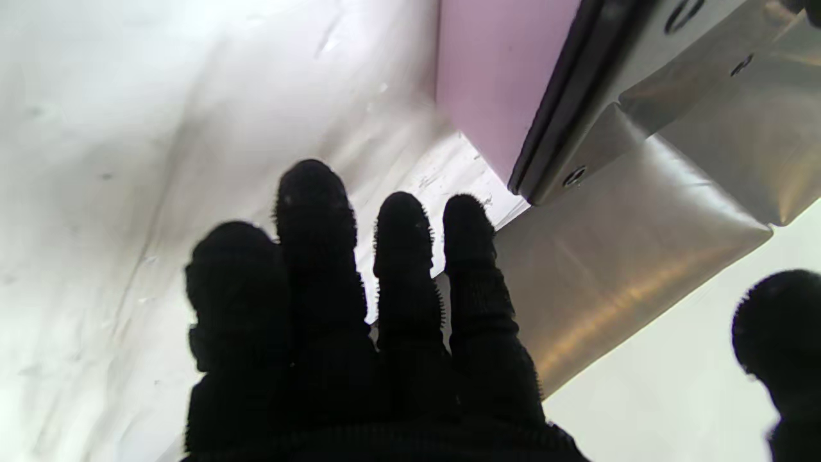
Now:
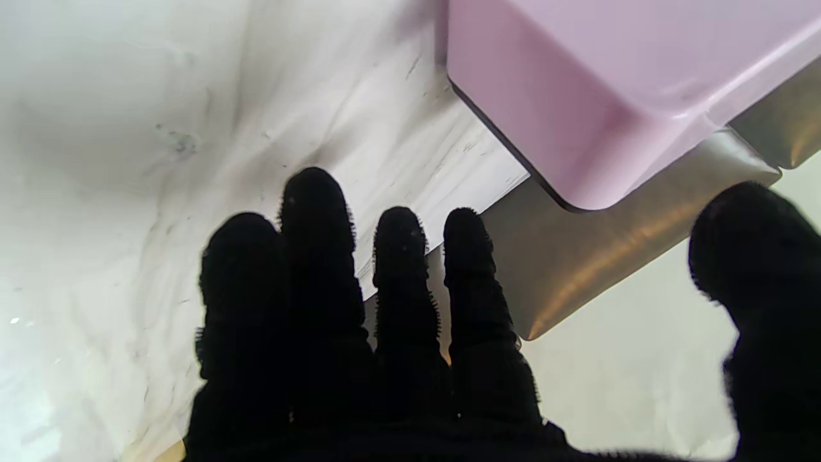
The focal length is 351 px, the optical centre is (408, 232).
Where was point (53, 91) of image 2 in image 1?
out of view
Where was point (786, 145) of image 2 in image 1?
[773, 201]
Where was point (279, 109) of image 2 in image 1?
[58, 64]
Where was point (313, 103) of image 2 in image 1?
[138, 67]
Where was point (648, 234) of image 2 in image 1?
[637, 295]
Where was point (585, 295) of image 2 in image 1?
[571, 368]
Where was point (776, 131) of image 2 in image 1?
[760, 185]
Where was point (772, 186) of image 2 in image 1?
[765, 244]
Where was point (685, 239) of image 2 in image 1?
[678, 301]
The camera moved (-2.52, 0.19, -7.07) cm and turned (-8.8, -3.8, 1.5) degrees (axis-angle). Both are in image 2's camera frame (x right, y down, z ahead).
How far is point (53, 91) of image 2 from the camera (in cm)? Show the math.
Match in image 1: out of view, so can't triangulate
Depth by eye ≈ 10.1 cm
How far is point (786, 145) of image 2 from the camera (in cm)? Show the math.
Match in image 1: (773, 201)
Lens distortion: too large to triangulate
Depth by eye ≈ 43.7 cm
